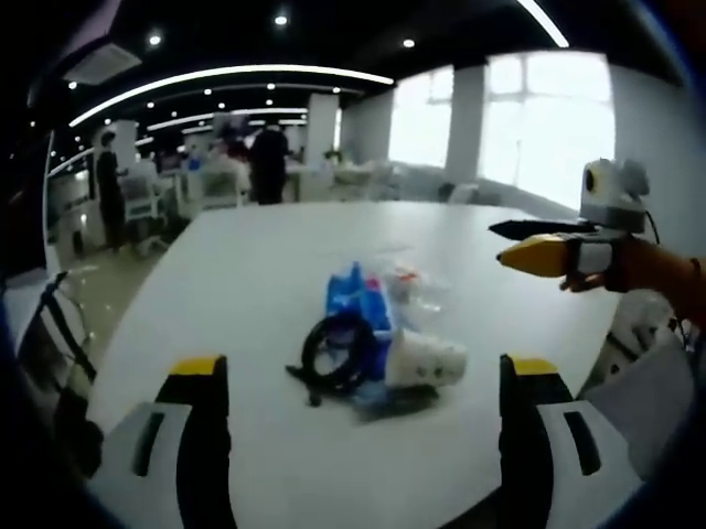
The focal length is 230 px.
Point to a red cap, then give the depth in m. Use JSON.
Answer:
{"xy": [373, 283], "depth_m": 0.412}

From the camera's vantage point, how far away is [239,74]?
10.556ft

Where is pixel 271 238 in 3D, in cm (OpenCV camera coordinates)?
(-26.7, -5.8, 65.9)

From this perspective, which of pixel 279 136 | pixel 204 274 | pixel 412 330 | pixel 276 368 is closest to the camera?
pixel 276 368

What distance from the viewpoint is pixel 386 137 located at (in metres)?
4.482

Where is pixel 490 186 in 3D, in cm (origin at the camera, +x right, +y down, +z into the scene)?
(157.8, -87.8, 248.1)

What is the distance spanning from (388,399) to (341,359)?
0.086 m

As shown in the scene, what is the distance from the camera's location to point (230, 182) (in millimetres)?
1979

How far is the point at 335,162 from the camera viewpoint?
129.14 inches

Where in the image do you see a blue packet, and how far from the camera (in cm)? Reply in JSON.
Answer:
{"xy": [355, 298], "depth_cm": 34.9}

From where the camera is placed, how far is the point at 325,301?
0.405 metres

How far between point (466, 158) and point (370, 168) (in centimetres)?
137.2

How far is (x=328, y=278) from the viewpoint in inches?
19.08

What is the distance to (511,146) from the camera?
205.9cm

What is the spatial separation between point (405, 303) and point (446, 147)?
333.5cm

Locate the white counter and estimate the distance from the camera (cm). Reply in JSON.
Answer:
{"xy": [243, 276], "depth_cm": 46.0}

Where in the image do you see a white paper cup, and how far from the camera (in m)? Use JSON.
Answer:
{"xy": [428, 357], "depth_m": 0.223}

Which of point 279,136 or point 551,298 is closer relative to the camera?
point 551,298

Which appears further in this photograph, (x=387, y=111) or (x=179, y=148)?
(x=387, y=111)

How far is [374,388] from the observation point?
9.67 inches

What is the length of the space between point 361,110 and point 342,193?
141.57 inches
